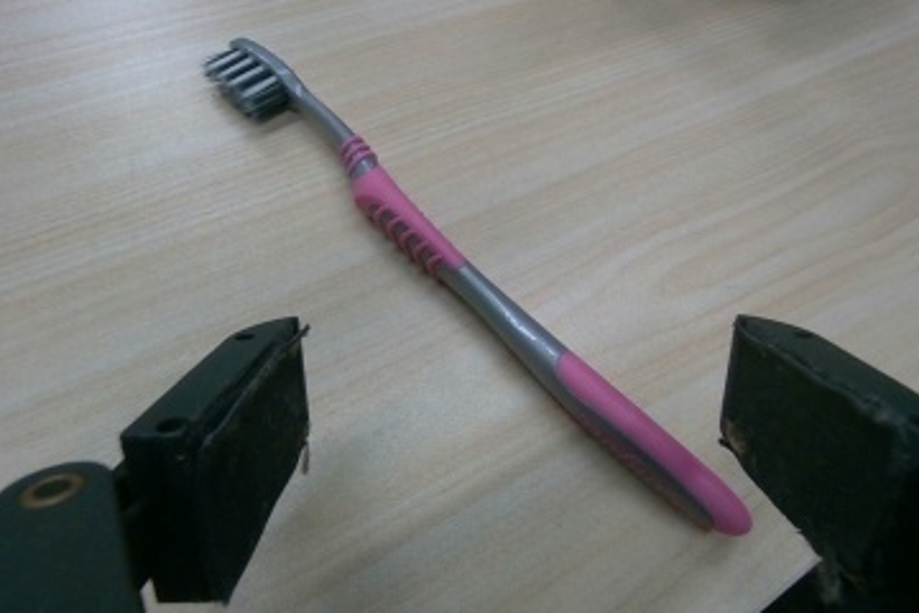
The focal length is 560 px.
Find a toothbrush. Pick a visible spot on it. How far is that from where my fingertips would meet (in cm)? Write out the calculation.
Where the fingertips would meet: at (519, 343), depth ≈ 11.4 cm
Toothbrush: at (256, 80), depth ≈ 15.8 cm
Ahead = object depth − fingertip depth = 15.8 − 11.4 = 4.4 cm
Right of the fingertips ≈ -7.2 cm
Down from the fingertips ≈ -7.3 cm
Distance = √(ahead² + right² + down²) = √(4.4² + (-7.2)² + (-7.3)²) = 11.2 cm
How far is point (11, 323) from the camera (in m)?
0.120
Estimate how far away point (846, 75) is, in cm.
19.4
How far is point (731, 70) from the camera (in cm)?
19.1
